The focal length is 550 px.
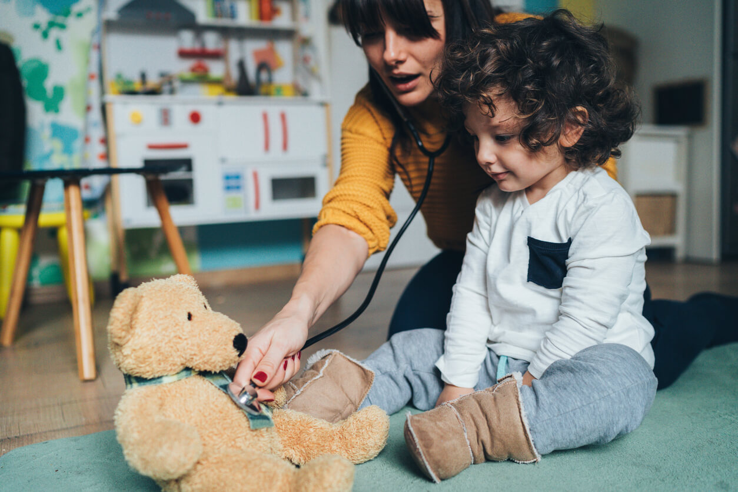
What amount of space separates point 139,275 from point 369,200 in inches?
74.9

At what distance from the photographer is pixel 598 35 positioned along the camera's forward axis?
0.81 m

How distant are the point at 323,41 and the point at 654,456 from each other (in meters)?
2.30

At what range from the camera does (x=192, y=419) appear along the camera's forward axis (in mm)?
533

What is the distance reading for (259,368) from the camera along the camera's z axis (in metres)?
0.62

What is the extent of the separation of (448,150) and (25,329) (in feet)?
4.94

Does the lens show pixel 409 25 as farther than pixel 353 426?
Yes

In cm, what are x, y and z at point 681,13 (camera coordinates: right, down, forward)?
(168, -125, 299)

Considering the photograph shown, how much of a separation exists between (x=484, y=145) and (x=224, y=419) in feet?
1.62

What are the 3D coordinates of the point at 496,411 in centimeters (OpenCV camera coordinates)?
(15, 19, 64)

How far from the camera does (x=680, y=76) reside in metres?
3.02

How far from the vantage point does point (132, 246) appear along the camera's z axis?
2.52m

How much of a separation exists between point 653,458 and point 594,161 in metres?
0.40

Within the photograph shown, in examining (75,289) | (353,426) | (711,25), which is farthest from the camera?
(711,25)

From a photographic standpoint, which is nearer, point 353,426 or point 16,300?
point 353,426

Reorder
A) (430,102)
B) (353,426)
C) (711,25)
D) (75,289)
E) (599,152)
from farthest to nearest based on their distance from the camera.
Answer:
(711,25)
(75,289)
(430,102)
(599,152)
(353,426)

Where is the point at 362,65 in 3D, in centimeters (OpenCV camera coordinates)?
(-4, -94, 289)

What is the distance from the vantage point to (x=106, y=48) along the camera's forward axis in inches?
94.2

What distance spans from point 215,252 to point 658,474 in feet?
7.60

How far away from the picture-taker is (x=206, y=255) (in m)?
2.67

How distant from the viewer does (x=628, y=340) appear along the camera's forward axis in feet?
2.52

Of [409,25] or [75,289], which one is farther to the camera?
[75,289]

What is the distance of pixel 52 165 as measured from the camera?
2371 millimetres
